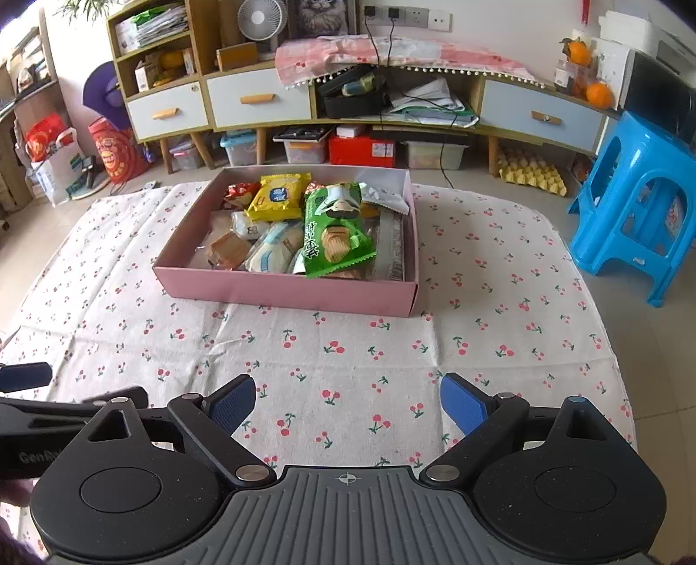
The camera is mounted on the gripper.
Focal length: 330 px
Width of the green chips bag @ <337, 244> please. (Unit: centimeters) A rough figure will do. I'd say 5 centimeters.
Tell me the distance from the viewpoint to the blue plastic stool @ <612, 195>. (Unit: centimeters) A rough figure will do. Somewhere near 61 centimeters.
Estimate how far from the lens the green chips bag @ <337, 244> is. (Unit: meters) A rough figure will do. Somewhere near 0.25 meters.
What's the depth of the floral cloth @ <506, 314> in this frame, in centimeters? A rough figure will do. About 29 centimeters.
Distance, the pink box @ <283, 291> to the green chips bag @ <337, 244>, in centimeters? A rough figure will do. Close to 7 centimeters.
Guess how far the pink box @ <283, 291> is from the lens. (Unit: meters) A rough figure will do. 0.28 meters.
